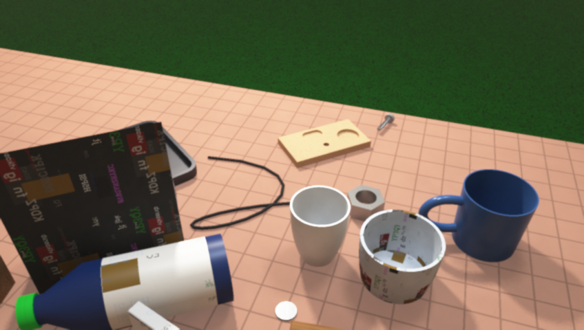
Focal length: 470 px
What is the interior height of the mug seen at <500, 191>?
6.7cm
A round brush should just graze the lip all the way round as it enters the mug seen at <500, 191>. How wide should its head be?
7.0cm
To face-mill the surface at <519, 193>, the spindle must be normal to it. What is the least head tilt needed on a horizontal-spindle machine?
2°
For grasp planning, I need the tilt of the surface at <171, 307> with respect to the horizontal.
88°
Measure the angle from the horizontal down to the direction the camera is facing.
38°
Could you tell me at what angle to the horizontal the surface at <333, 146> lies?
0°
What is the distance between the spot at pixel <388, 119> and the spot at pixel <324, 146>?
12.0cm
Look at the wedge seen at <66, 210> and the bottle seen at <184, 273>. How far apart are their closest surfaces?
1.2cm
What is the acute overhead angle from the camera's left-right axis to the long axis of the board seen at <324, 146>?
25°
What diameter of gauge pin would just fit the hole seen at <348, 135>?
3.1cm
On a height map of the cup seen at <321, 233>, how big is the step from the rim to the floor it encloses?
6.3cm
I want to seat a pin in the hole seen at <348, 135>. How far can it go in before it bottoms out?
0.5cm
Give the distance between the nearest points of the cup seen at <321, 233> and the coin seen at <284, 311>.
4.8cm
